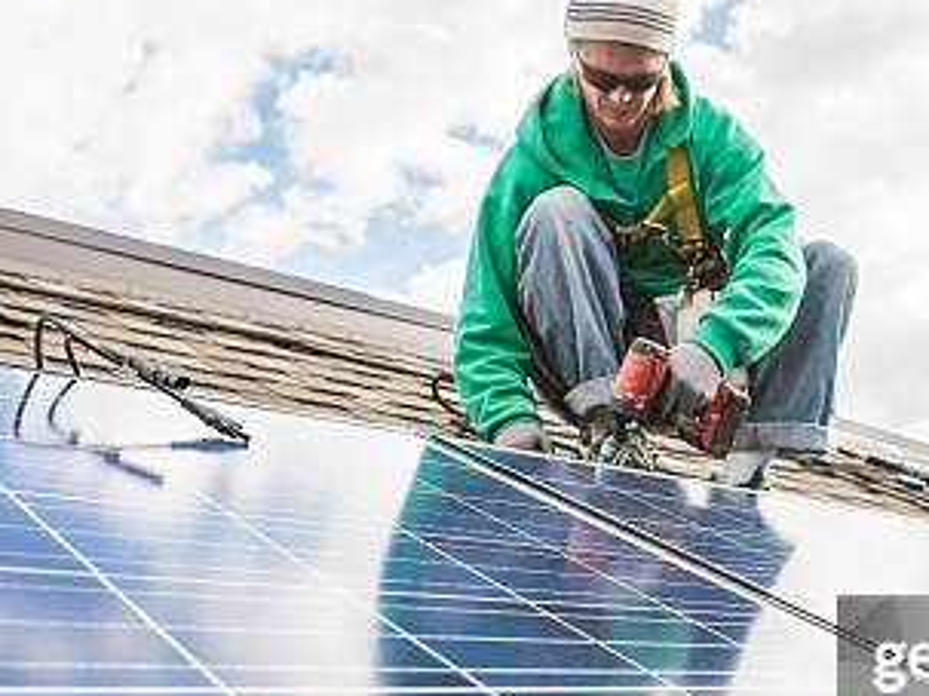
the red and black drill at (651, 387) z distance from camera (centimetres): 199.8
